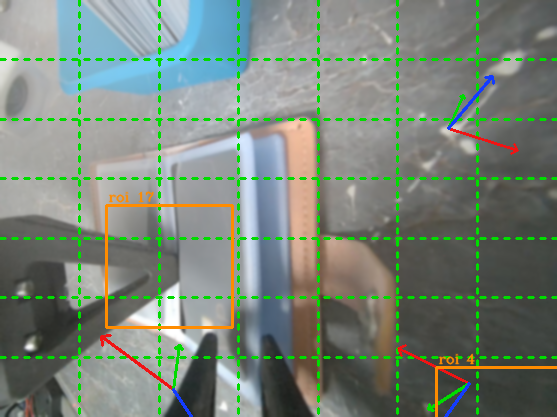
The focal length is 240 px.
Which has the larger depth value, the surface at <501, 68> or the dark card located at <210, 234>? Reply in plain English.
Looks like the dark card located at <210, 234>.
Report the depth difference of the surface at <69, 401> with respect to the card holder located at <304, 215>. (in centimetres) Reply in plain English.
Just about 12.9 cm.
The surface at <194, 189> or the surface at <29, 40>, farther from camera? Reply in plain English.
The surface at <29, 40> is further.
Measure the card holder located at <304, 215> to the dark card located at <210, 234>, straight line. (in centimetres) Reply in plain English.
roughly 4.1 cm
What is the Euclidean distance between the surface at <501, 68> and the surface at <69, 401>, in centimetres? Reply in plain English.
approx 39.0 cm
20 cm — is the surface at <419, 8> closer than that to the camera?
yes
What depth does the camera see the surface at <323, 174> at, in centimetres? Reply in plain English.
It's about 9.5 cm away.
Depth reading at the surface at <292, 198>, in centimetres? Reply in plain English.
Approximately 9.5 cm.
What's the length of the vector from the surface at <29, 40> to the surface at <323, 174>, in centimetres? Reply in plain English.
Around 33.3 cm.
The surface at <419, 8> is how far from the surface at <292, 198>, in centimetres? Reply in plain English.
Straight line: 6.6 cm.
